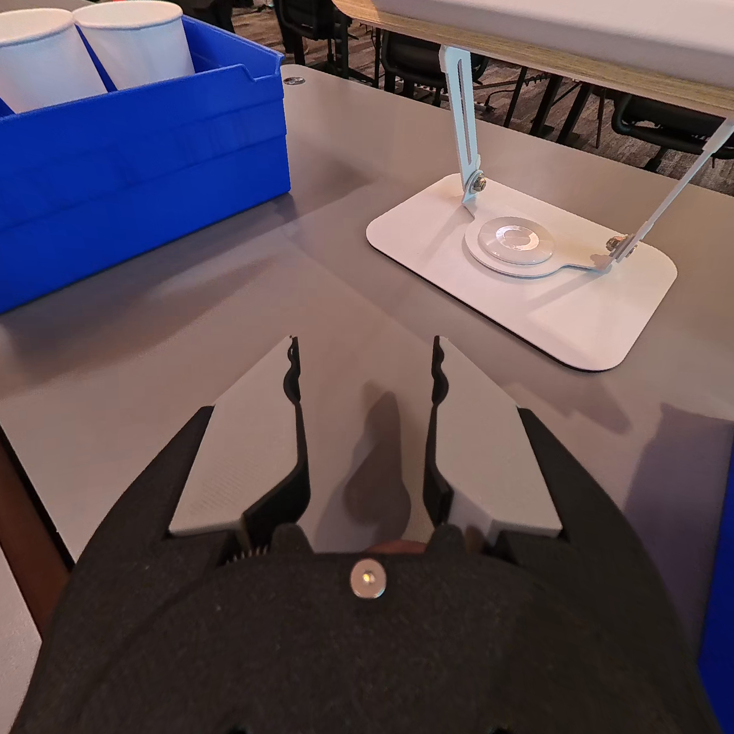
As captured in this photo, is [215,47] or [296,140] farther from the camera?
[296,140]

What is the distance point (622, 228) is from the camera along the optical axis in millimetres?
287

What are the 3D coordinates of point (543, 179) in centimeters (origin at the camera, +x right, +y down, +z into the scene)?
(19.2, -20.5, 33.7)

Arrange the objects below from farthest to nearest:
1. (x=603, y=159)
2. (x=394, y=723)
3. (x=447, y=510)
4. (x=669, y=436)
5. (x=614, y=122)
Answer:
(x=614, y=122) → (x=603, y=159) → (x=669, y=436) → (x=447, y=510) → (x=394, y=723)

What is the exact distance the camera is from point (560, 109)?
2319 mm

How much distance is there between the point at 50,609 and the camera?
0.447 feet

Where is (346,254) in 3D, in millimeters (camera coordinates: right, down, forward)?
(-18, -98, 268)

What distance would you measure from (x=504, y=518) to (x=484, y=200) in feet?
1.042

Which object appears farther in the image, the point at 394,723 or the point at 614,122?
the point at 614,122

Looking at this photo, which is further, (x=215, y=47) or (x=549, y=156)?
(x=549, y=156)

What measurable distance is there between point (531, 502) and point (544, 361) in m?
0.169

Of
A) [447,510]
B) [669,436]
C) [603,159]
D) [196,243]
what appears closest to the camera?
[447,510]

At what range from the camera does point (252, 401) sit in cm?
9.2

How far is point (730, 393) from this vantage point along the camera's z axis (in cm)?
19.4

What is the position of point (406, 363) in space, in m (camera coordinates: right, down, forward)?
(0.026, -0.002, 0.207)

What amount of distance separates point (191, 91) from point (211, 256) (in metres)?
0.110

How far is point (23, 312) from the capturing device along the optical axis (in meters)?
0.230

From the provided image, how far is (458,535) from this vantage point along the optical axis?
0.193 ft

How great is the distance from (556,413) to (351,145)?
38.4 cm

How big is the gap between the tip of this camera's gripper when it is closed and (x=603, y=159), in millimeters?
411

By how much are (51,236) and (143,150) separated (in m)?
0.088

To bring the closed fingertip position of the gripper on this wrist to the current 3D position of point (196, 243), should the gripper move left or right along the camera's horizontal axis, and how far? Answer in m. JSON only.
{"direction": "left", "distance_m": 0.152}

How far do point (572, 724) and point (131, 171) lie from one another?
0.324 metres

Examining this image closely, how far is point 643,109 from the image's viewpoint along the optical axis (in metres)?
1.204

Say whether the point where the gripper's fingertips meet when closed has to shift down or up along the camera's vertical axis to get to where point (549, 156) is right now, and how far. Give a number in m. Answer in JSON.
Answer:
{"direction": "up", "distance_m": 0.234}

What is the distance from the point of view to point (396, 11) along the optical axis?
0.514 feet

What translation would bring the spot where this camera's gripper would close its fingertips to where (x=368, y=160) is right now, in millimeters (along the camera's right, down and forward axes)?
(2, -227, 207)
